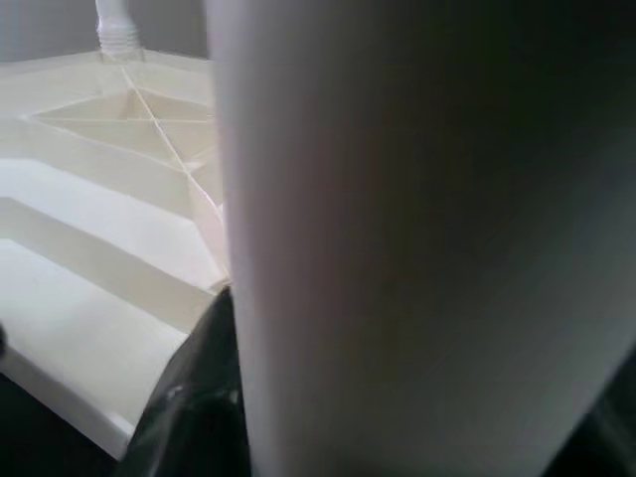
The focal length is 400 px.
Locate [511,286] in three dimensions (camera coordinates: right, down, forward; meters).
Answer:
(0.025, 0.007, 0.052)

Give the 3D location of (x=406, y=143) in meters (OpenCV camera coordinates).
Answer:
(0.010, -0.010, 0.046)

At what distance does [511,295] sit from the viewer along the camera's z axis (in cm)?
5.3

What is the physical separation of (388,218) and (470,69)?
0.02 metres

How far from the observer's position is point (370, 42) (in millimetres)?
43

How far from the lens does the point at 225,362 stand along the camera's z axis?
62 millimetres

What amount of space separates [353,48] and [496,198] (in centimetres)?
2.4

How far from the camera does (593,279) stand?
52 mm

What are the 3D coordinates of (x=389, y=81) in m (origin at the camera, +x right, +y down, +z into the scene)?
(0.008, -0.017, 0.044)

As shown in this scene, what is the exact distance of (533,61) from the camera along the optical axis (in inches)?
1.63

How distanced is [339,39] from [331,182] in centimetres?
1.6

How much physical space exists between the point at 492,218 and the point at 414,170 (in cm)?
1.1

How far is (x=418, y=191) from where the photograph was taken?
47mm

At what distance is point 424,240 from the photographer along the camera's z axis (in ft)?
0.17

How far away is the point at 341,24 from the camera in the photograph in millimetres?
42

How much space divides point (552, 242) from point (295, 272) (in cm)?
3.3

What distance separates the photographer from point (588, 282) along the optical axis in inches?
2.05
